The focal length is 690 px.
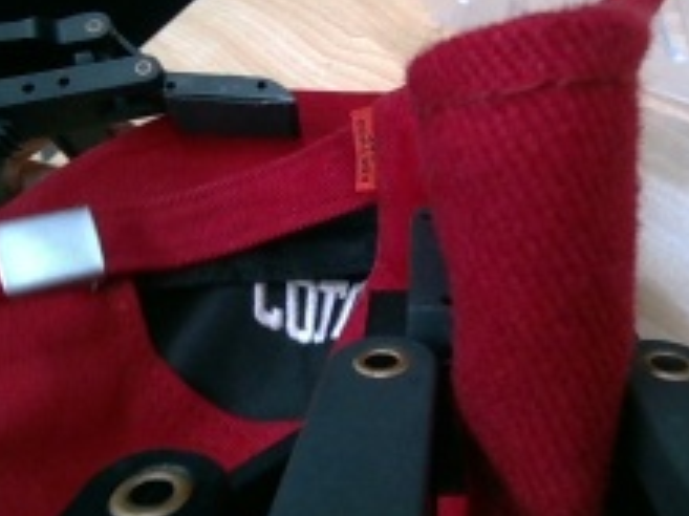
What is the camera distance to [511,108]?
0.195ft

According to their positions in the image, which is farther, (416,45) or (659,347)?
(416,45)

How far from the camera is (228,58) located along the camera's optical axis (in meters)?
0.453

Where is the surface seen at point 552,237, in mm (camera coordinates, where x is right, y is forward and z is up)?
(20, 63, 2)

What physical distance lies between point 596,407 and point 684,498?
0.013 meters

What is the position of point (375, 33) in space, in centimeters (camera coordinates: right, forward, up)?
(1.9, 38.8, 12.9)

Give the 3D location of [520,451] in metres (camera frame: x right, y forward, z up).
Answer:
(0.019, 0.071, -0.020)

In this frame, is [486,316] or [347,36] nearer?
[486,316]

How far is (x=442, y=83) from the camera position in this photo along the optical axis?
63 mm

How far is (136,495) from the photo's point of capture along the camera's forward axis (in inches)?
2.55

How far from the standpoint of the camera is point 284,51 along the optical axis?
1.391 feet

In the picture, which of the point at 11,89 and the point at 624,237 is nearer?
the point at 624,237

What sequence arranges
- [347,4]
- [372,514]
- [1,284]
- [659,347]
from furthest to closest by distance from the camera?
[347,4]
[1,284]
[659,347]
[372,514]

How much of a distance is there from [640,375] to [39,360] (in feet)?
0.373

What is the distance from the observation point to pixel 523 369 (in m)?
0.067

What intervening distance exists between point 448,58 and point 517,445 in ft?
0.131

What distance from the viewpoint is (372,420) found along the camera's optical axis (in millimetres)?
69

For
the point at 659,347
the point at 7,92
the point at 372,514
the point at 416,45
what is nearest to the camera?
the point at 372,514

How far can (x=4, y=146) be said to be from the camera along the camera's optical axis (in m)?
0.190

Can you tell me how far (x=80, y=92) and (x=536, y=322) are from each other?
0.152m

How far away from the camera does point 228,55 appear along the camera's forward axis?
45.6cm

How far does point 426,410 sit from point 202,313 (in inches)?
3.96
